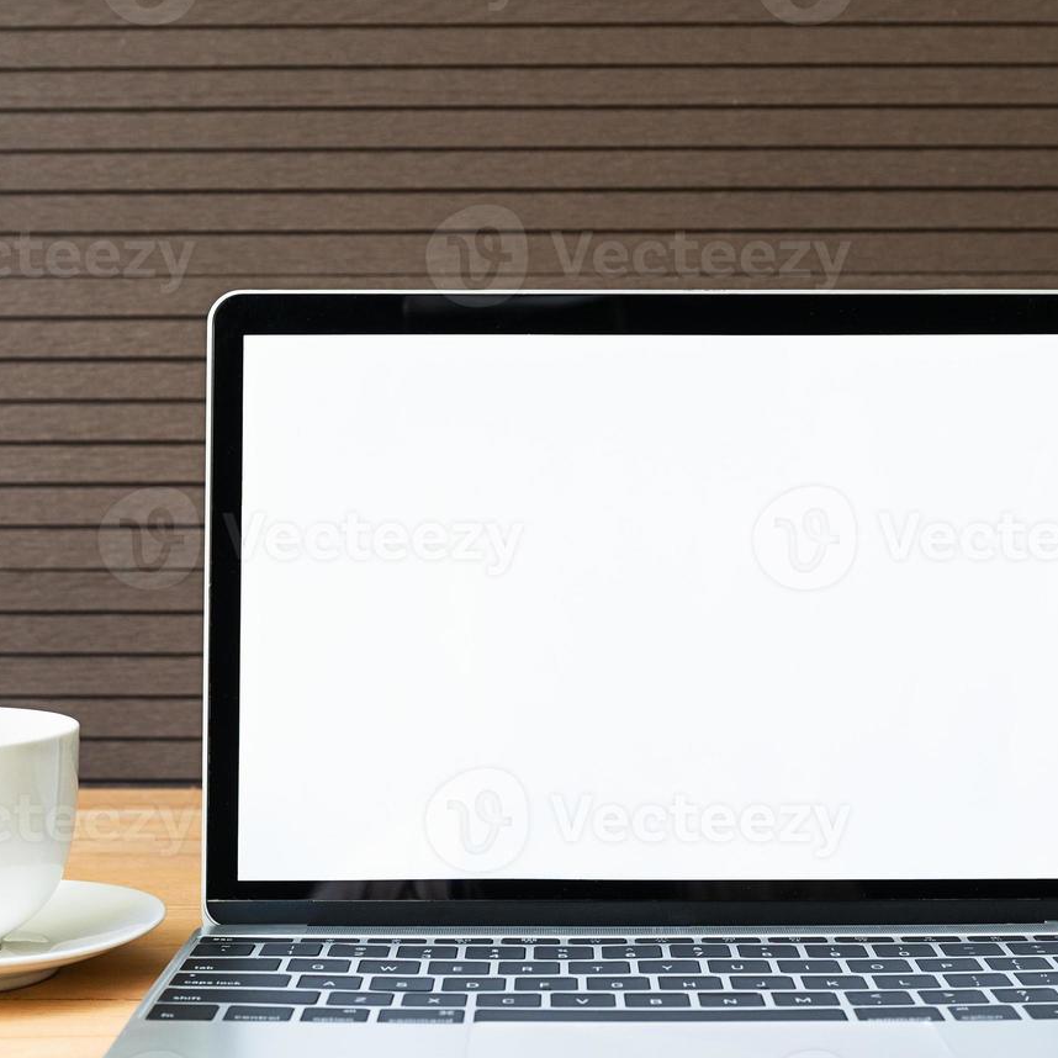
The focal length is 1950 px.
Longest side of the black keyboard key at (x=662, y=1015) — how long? Physically, the black keyboard key at (x=662, y=1015) is about 0.095 metres in length.
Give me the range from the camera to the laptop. In camera coordinates, the laptop has a depth of 0.592 metres.
